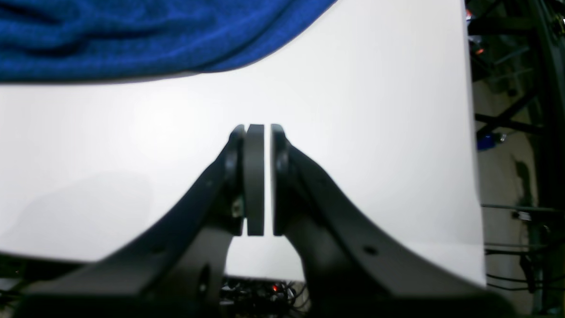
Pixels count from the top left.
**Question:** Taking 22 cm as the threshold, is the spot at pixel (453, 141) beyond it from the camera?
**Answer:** Yep

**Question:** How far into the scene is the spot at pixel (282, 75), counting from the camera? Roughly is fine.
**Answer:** 23 cm

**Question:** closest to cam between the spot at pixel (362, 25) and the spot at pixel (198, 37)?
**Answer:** The spot at pixel (198, 37)

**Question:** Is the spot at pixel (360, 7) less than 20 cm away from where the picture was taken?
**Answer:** Nope

